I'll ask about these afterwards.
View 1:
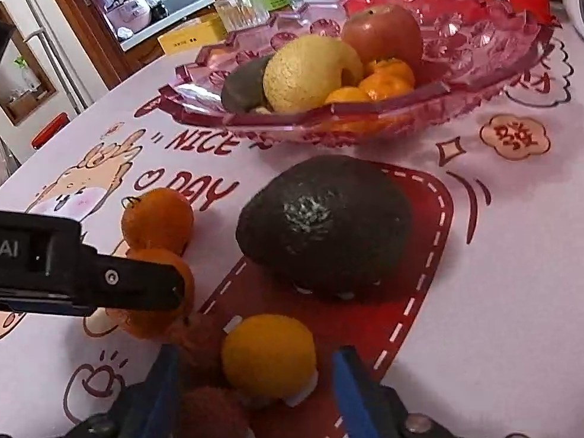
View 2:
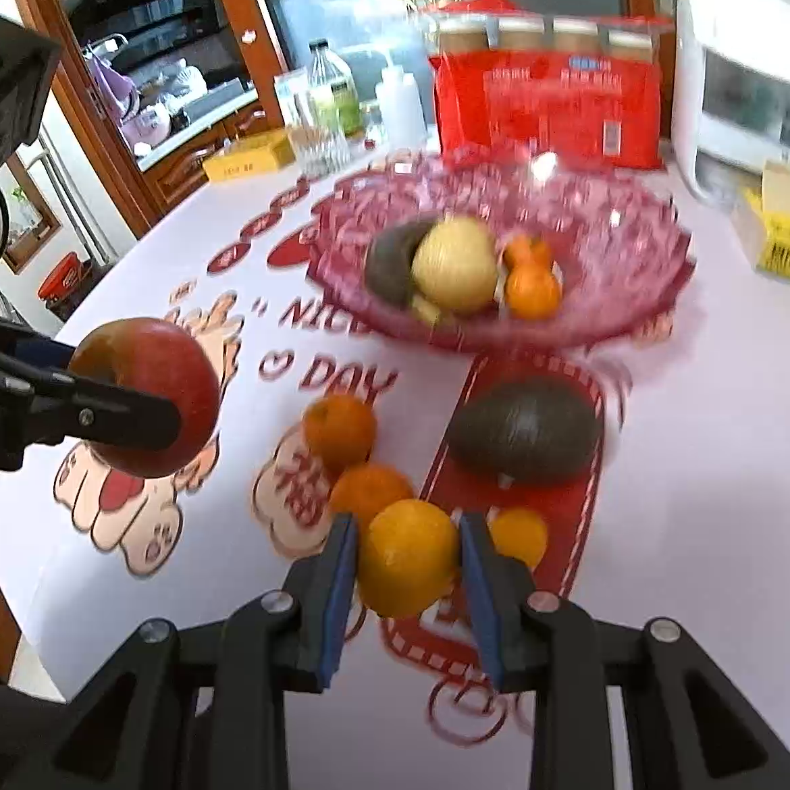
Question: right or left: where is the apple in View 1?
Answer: right

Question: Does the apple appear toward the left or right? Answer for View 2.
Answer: left

